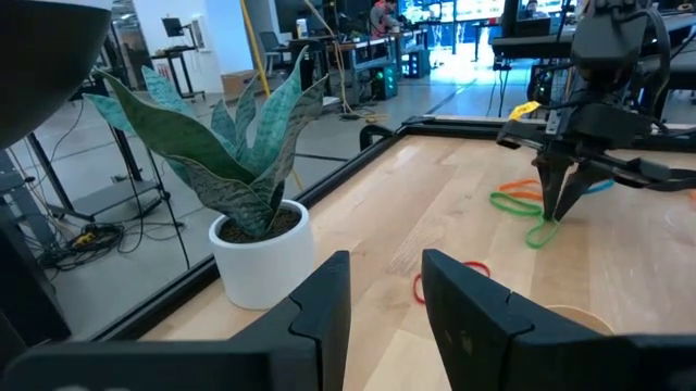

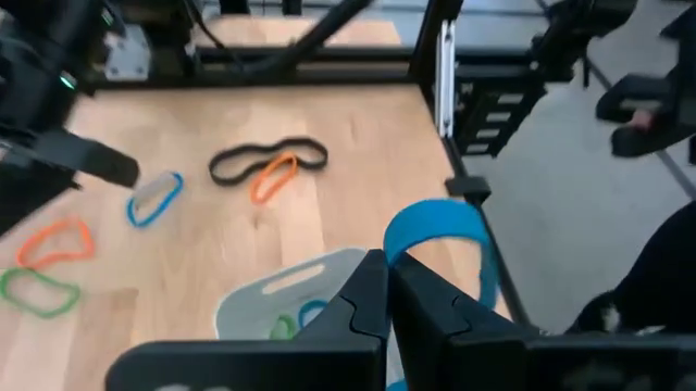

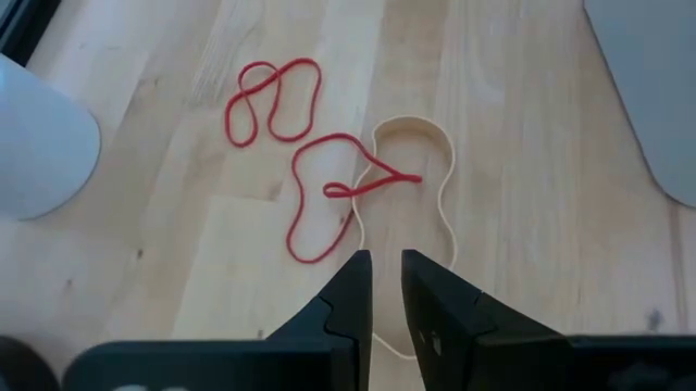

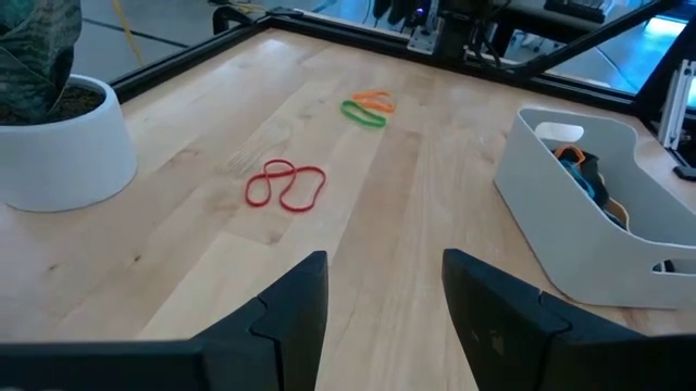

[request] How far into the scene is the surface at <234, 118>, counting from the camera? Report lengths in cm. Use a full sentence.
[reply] The image puts the surface at <234, 118> at a depth of 41.6 cm.
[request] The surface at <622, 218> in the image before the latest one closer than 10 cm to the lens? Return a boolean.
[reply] False
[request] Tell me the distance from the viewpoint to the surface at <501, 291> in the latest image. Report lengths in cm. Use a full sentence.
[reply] Looking through the camera, the surface at <501, 291> in the latest image is about 7.5 cm away.
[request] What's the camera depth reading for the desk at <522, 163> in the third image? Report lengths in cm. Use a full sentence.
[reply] The range from the camera to the desk at <522, 163> in the third image is 22.0 cm.
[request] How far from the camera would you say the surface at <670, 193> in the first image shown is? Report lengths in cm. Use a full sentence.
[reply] The camera depth at the surface at <670, 193> in the first image shown is 45.3 cm.
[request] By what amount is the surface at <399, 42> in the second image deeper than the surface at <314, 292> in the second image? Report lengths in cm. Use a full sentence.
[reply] The surface at <399, 42> in the second image is farther from the camera than the surface at <314, 292> in the second image by 24.2 cm.
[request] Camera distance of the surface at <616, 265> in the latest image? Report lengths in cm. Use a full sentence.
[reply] In camera coordinates, the surface at <616, 265> in the latest image has a depth of 24.3 cm.
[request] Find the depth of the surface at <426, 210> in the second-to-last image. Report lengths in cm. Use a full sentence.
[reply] The estimated depth of the surface at <426, 210> in the second-to-last image from the camera is 21.8 cm.
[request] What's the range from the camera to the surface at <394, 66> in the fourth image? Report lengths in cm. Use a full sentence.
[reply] The surface at <394, 66> in the fourth image has a depth from the camera of 63.4 cm.
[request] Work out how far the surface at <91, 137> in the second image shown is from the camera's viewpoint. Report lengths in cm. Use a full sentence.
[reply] Measured from the camera, the surface at <91, 137> in the second image shown is 42.6 cm away.
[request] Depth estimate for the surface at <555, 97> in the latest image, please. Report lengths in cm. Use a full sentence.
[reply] The surface at <555, 97> in the latest image is at a depth of 64.5 cm.
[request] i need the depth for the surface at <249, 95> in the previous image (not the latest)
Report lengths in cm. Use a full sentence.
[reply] The depth of the surface at <249, 95> in the previous image (not the latest) is 26.2 cm.
